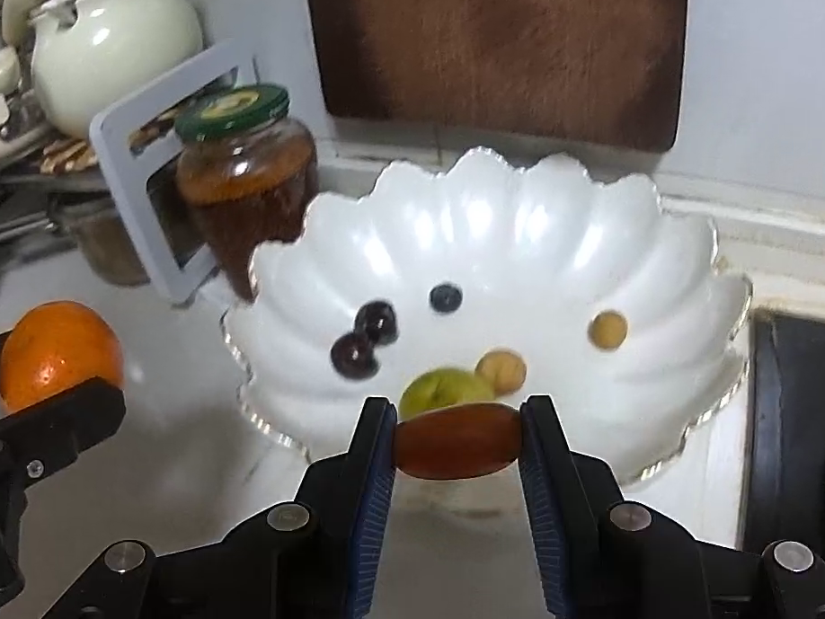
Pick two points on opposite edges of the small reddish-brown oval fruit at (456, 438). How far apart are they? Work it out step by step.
Actual size ≈ 1.6 cm
Opposite edges: (454, 406), (460, 478)
Size in the image = sqrt((460 - 454)^2 + (478 - 406)^2) = 72 px
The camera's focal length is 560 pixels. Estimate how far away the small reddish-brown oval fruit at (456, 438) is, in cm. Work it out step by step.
Distance = focal length * actual size / size in the image = 560 * 1.6 / 72 = 12.4 cm
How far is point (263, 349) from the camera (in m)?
0.290
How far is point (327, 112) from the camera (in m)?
0.428
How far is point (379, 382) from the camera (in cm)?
31.9
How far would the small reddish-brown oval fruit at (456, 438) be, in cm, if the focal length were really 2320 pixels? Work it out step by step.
Distance = focal length * actual size / size in the image = 2320 * 1.6 / 72 = 51.6 cm
